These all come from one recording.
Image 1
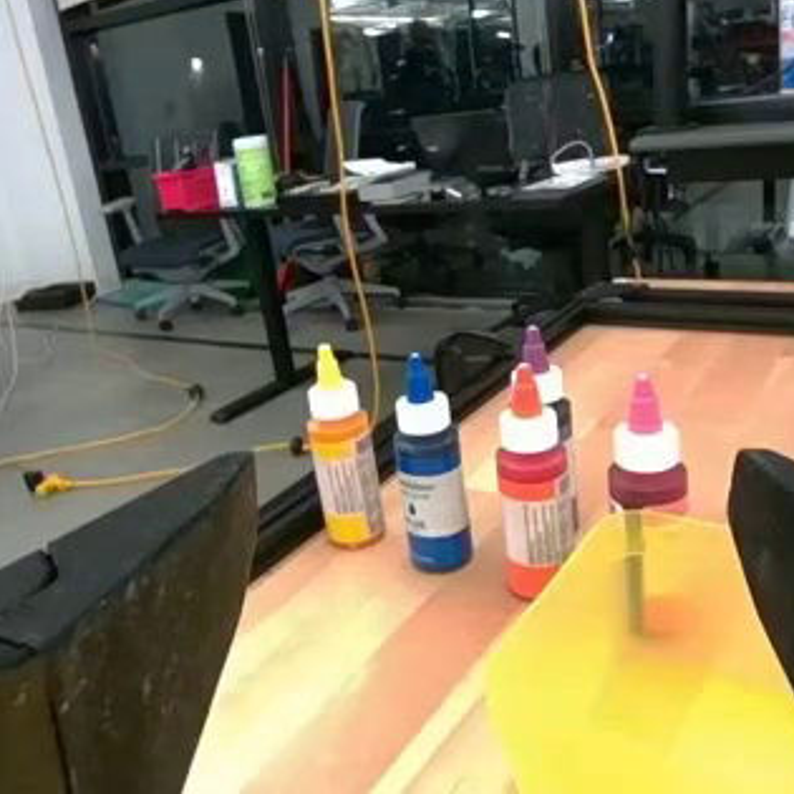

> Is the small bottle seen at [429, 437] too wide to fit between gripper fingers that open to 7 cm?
No.
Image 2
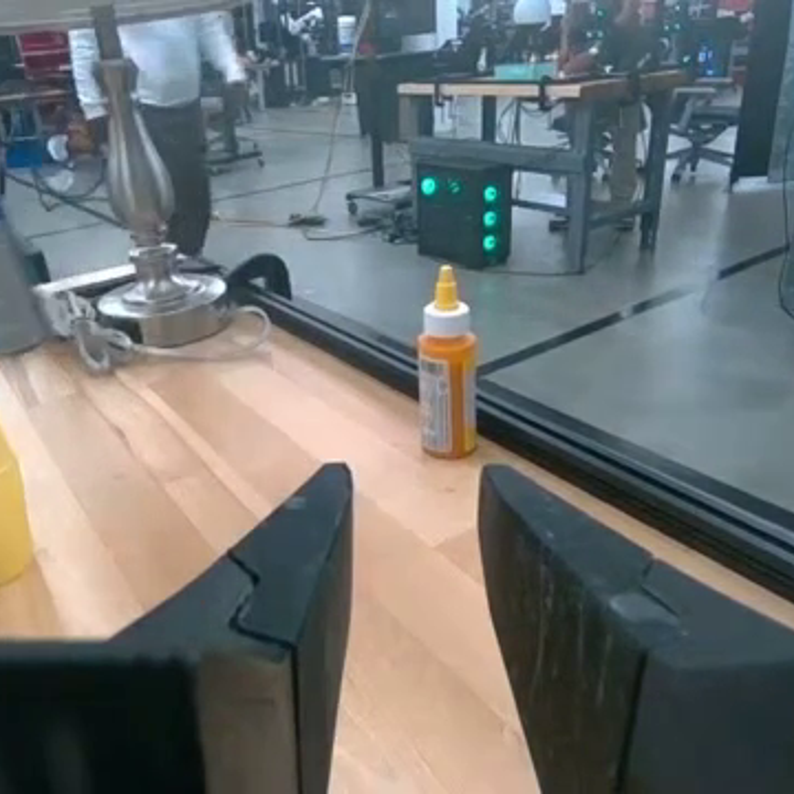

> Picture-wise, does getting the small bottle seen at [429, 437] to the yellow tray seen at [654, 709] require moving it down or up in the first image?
Down.
